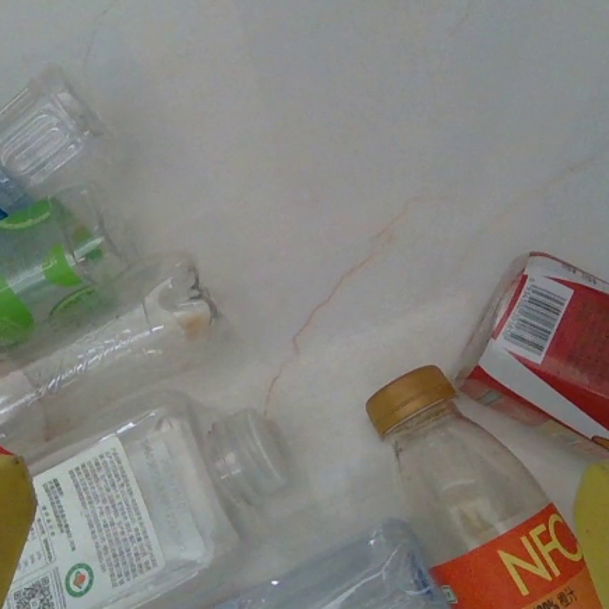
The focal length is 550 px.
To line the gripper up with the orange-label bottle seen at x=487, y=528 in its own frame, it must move 4 inches down.
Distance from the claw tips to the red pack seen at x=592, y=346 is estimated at 7 inches.
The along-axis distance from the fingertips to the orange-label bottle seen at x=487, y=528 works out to 3 inches.
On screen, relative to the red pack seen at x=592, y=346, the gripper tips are lower.
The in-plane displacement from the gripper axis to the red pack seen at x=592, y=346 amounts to 5 inches right and 2 inches down.
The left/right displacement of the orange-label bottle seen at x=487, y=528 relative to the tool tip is 3 inches right.
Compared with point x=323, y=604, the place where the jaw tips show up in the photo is higher.
